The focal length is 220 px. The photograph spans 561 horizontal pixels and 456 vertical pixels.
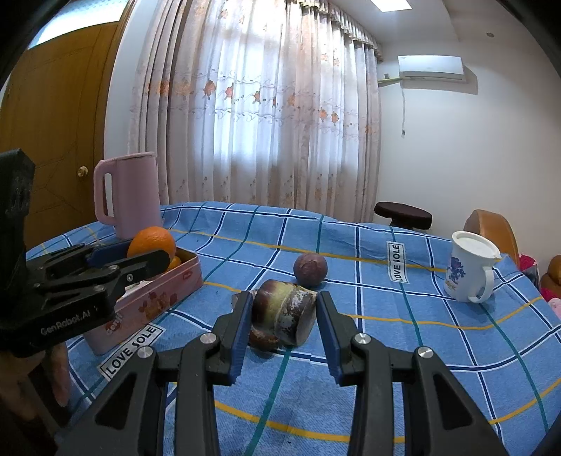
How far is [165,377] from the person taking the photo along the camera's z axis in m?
0.06

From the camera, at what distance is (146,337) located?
188 millimetres

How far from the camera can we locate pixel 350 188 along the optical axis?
2047 millimetres

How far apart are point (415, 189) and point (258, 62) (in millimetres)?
2034

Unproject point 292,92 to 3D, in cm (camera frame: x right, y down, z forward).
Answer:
(6.9, -103.8, 123.8)

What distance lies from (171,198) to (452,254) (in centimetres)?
121.3

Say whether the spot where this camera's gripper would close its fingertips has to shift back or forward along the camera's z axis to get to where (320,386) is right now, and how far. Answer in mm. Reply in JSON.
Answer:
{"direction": "forward", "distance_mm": 28}

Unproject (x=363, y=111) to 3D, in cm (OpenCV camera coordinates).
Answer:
(84.9, -136.4, 184.1)

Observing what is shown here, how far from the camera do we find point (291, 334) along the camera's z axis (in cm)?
10.5

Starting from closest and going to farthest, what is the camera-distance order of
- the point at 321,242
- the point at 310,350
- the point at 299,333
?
1. the point at 299,333
2. the point at 310,350
3. the point at 321,242

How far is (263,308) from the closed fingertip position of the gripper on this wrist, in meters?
0.02

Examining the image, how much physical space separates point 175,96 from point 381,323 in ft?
4.20

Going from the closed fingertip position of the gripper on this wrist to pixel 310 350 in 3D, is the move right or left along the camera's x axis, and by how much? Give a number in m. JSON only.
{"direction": "right", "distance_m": 0.028}

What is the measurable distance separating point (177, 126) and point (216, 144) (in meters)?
0.27

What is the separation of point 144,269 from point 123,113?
1130mm

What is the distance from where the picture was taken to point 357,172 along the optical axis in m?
2.01

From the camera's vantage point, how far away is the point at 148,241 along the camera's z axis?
5.64 inches

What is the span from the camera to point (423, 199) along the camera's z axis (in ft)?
6.61

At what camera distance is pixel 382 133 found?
7.001ft

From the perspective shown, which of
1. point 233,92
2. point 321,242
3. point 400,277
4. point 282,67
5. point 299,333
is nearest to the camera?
point 299,333

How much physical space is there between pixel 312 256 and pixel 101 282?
0.26m

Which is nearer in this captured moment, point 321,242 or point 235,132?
point 321,242

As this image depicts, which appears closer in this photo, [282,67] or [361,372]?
[361,372]

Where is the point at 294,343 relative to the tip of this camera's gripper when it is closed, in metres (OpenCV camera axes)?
(0.006, 0.021, -0.017)

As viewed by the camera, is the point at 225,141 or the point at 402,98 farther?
the point at 402,98

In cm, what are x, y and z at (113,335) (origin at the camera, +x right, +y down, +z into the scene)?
(-18.6, 10.3, 16.4)

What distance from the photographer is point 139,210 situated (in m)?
0.44
